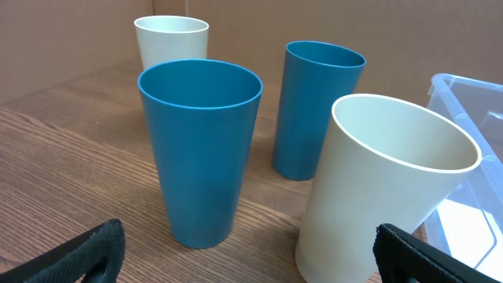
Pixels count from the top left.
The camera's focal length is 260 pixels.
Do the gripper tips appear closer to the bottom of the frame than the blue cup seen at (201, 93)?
Yes.
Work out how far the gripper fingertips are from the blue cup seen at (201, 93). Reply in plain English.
The fingertips are 16.9 cm from the blue cup seen at (201, 93).
